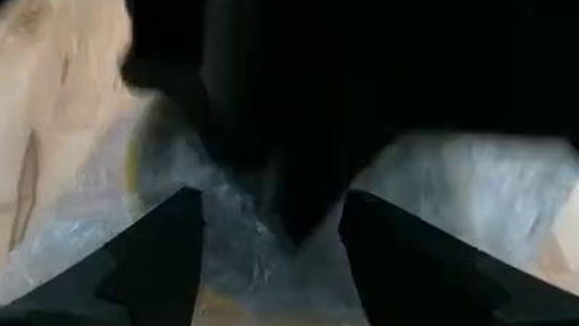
Q1. Give me the direct distance from the surface at (86, 40) to the surface at (116, 72). (Unit: cm) Answer in JSON.
A1. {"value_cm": 3.4}

Q2. Along the viewing direction, how far away is the surface at (43, 89), in cm? Answer in JSON.
A2. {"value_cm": 24.9}

Q3. From where this photo was taken, how far away is the surface at (240, 196), in cm? Answer in JSON.
A3. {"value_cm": 11.4}

Q4. What's the range from the camera to the surface at (139, 275), in cm? Answer in JSON.
A4. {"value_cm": 6.5}

Q5. Could you estimate how far the surface at (116, 72) is from the camera, in cm? Answer in JSON.
A5. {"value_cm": 26.6}

